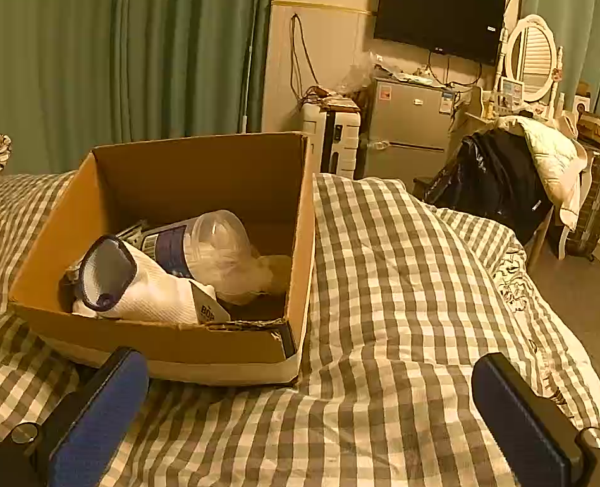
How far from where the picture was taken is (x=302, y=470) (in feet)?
0.62

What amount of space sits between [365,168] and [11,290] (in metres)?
1.67

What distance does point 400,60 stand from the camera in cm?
185.9

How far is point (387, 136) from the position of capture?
5.610 feet

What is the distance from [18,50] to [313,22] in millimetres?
1431

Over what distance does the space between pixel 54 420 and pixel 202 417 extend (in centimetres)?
20.9

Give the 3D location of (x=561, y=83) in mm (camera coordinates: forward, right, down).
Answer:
(1775, 1537, -946)

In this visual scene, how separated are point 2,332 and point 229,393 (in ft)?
0.68

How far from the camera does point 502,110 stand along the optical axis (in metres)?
1.76

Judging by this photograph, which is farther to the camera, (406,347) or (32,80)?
(32,80)

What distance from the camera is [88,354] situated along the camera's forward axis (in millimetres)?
253

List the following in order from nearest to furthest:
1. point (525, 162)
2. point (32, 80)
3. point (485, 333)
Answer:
point (485, 333) → point (525, 162) → point (32, 80)

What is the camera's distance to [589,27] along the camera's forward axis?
158.4cm

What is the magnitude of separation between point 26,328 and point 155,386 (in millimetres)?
128

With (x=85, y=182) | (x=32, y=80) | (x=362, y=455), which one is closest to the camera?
(x=362, y=455)

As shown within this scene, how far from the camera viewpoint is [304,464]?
0.20 metres

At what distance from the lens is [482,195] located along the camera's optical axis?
1083 millimetres

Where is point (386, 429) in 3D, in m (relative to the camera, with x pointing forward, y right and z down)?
(0.204, 0.050, 0.108)

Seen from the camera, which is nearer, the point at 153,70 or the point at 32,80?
the point at 32,80

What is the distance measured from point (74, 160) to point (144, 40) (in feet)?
2.56

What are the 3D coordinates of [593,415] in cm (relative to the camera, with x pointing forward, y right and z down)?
(27.0, 28.3, 16.9)

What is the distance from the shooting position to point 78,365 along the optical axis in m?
0.28

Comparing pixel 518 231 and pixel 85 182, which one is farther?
pixel 518 231
